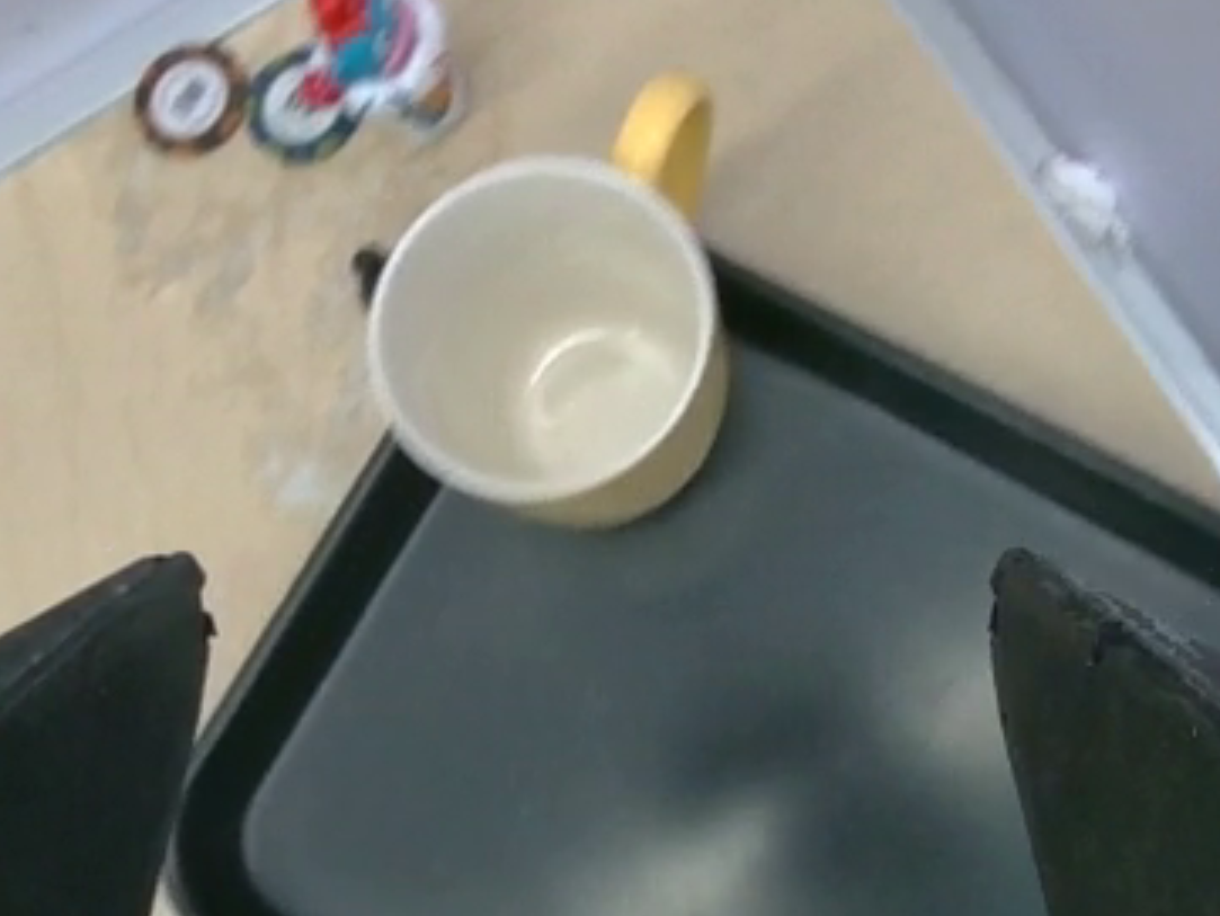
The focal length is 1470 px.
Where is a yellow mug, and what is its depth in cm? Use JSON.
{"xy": [549, 353], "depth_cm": 42.6}
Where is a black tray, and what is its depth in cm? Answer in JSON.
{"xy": [599, 819], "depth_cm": 41.3}
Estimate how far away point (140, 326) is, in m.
0.472
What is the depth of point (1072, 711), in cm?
12.4
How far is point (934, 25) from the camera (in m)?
0.464
